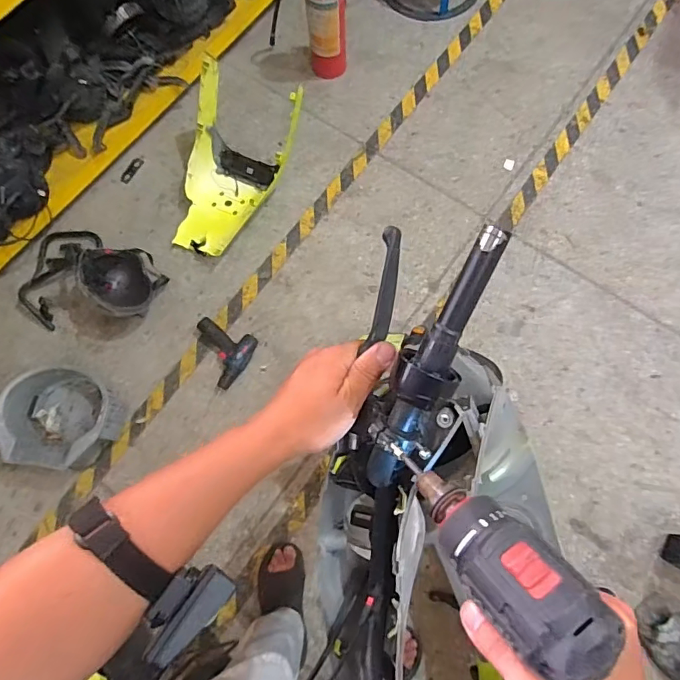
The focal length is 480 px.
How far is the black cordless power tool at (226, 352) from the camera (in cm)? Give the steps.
Edge pixels: (196, 324), (256, 348)
Actual size across the view: about 20.1 cm
Size in the image = sqrt((256 - 196)^2 + (348 - 324)^2) = 65 px
Distance from the camera = focal length * actual size / size in the image = 480 * 20.1 / 65 = 148.4 cm
